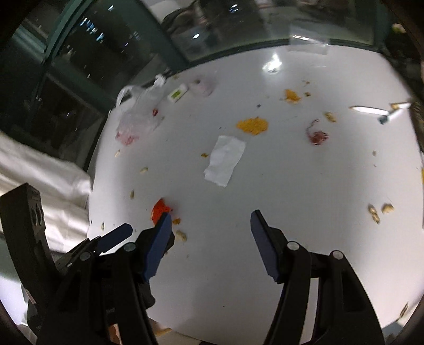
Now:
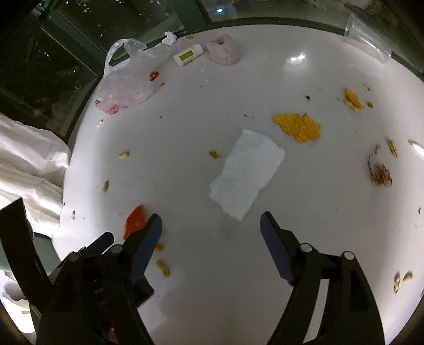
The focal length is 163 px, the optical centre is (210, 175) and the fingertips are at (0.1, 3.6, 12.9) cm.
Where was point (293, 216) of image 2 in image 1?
[257, 176]
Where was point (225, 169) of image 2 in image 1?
[211, 160]
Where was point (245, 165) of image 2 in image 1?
[223, 155]
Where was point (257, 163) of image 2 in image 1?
[230, 153]
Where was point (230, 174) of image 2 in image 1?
[214, 162]
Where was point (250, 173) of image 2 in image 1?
[226, 159]
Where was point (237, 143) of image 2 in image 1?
[216, 144]
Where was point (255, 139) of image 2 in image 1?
[227, 140]
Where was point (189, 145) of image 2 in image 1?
[188, 153]
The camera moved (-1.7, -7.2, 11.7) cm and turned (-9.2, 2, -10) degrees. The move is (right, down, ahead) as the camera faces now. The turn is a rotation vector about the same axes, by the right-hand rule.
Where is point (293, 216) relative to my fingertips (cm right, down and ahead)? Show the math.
Match in image 1: (257, 176)
Lens distortion: too large to triangulate
Depth ~ 15.9 cm
Right of the camera ~ 9.2 cm
Down from the camera ~ 4.5 cm
Offset = (right, down, depth) - fingertips = (9.2, 4.5, 15.9) - (0.1, 3.6, 12.9) = (9.1, 0.9, 3.0) cm
Between the fingers? no
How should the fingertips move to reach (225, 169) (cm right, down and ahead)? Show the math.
Match in image 1: (211, 160)
Lens distortion: small
Without the rotation = (211, 160) rotated by (9.2, -2, 10) degrees = (210, 133)
Disparity in y = 133 - 169 = -36 px
Pixels from centre = 133 - 175 = -42 px
Depth = (focal length * move down - pixels from centre * move ahead) / disparity = (163 * (-7.2) - (-42) * 11.7) / (-36) = (-1173.6 - (-491.4)) / (-36) = -682.2 / (-36) = 19.0 cm
Right of the camera = (x - centre x) * depth / focal length = (225 - 210) * 19.0 / 163 = 1.7 cm
Down from the camera = (y - centre y) * depth / focal length = (169 - 175) * 19.0 / 163 = -0.7 cm
Offset = (right, down, depth) - fingertips = (1.7, -0.7, 19.0) - (0.1, 3.6, 12.9) = (1.6, -4.3, 6.1) cm
Between the fingers? no
